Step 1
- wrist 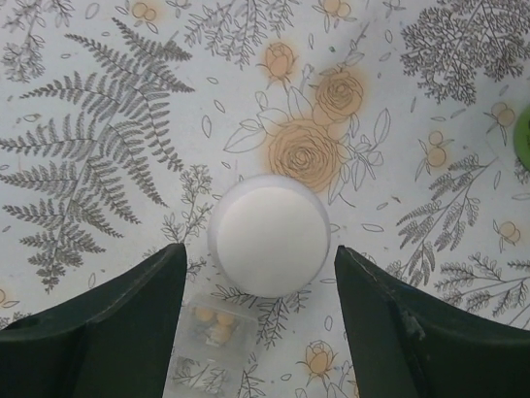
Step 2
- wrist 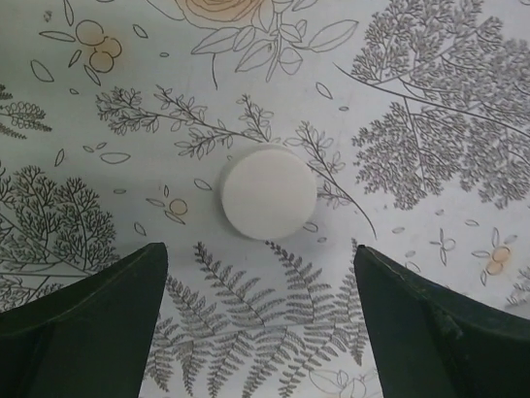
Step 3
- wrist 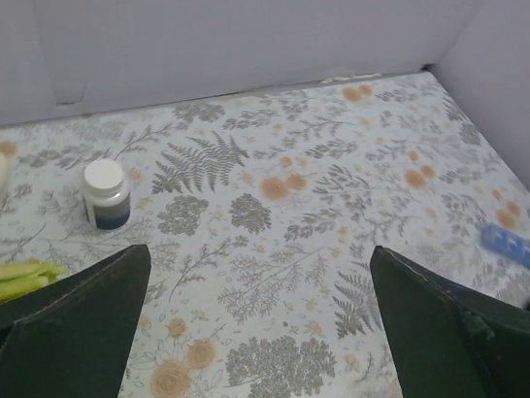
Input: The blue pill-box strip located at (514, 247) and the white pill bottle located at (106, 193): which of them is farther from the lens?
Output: The blue pill-box strip.
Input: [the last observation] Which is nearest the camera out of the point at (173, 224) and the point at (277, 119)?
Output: The point at (173, 224).
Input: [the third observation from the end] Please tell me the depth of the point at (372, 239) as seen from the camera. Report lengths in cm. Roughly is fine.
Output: Approx. 22 centimetres.
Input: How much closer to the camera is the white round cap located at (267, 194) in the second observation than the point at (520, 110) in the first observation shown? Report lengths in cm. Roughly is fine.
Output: 6 centimetres.
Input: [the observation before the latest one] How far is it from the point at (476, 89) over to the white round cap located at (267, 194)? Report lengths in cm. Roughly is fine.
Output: Approx. 10 centimetres.
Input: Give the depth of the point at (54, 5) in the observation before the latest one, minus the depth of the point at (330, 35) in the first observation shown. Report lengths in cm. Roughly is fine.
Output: -9 centimetres.
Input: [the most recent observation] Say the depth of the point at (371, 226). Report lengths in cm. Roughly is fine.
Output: Approx. 57 centimetres.
